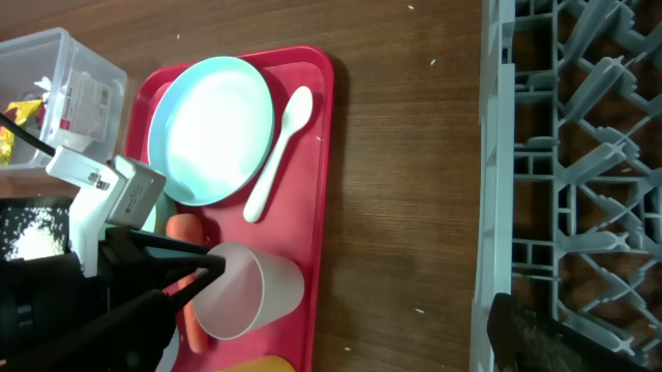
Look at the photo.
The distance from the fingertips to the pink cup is 22 cm.
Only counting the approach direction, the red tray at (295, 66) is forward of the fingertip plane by 34 cm.
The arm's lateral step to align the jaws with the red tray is 4 cm left.
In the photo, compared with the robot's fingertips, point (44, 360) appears lower.
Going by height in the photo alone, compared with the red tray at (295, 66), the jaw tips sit lower.
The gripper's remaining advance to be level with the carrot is 24 cm.
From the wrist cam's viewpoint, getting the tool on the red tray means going up.
